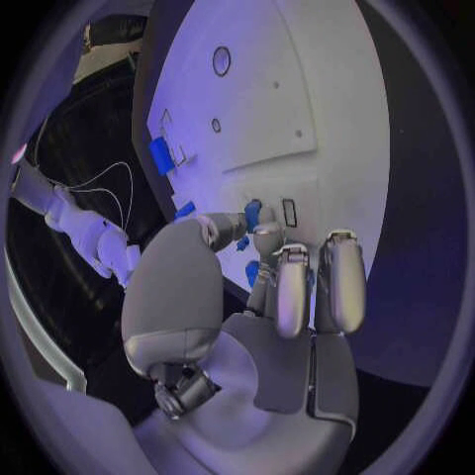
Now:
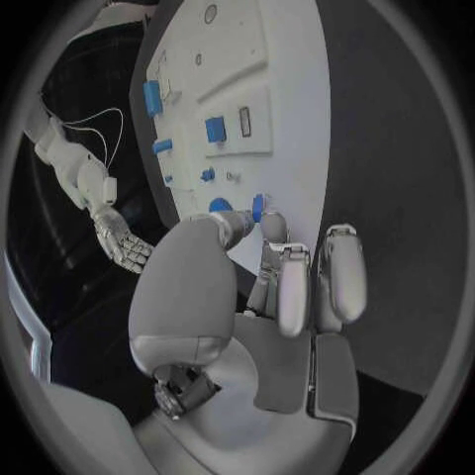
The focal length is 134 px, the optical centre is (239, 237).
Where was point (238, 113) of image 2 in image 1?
[281, 202]
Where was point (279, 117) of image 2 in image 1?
[329, 210]
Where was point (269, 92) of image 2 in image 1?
[318, 182]
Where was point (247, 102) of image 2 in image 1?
[293, 194]
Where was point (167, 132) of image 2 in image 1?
[187, 194]
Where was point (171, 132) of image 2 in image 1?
[192, 194]
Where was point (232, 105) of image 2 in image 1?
[272, 191]
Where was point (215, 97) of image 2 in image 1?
[245, 172]
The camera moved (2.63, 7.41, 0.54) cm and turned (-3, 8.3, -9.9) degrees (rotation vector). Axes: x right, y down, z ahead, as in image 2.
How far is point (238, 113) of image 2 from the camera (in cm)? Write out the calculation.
Same point in image 1: (281, 202)
Lens distortion: too large to triangulate
Estimated depth ≈ 11.3 cm
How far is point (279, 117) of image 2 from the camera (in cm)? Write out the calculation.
Same point in image 1: (329, 210)
Lens distortion: too large to triangulate
Estimated depth ≈ 9.7 cm
